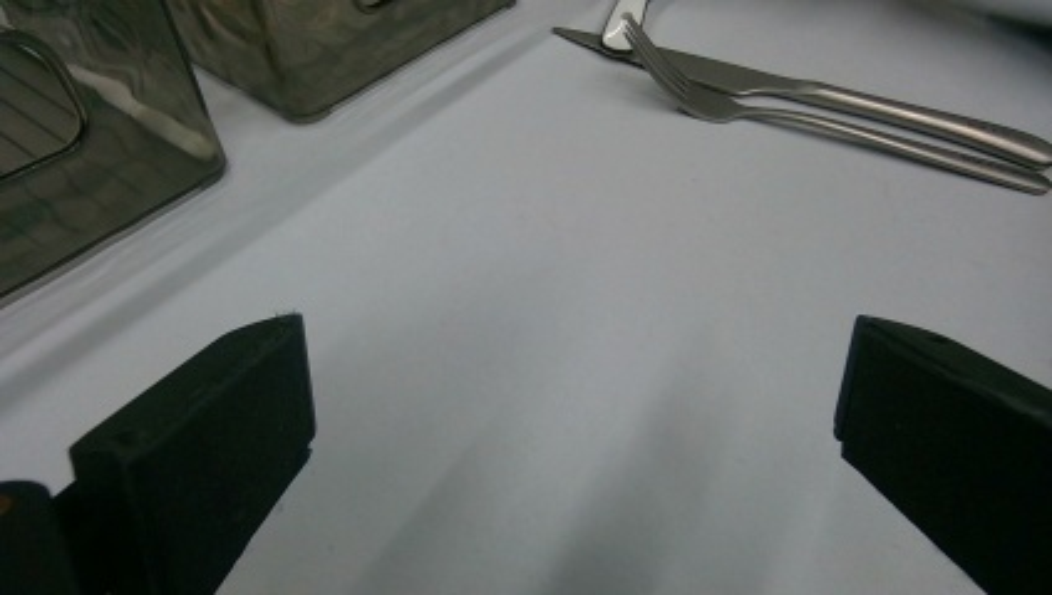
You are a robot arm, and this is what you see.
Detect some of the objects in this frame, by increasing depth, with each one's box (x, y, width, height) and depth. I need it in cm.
- transparent gray plastic bin: [0, 0, 226, 302]; 14.6 cm
- transparent gray plastic bin: [169, 0, 345, 121]; 18.9 cm
- silver knife: [553, 27, 499, 144]; 23.1 cm
- silver fork: [623, 12, 429, 181]; 24.0 cm

